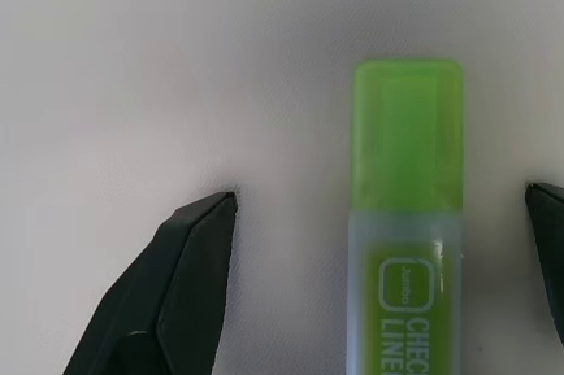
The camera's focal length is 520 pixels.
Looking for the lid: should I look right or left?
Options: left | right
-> right
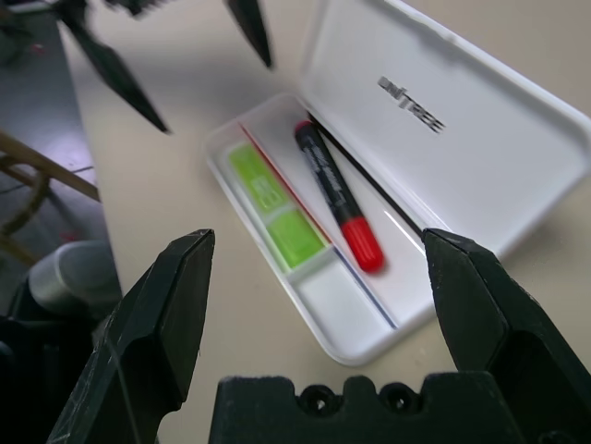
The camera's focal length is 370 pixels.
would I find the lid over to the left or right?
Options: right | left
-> right
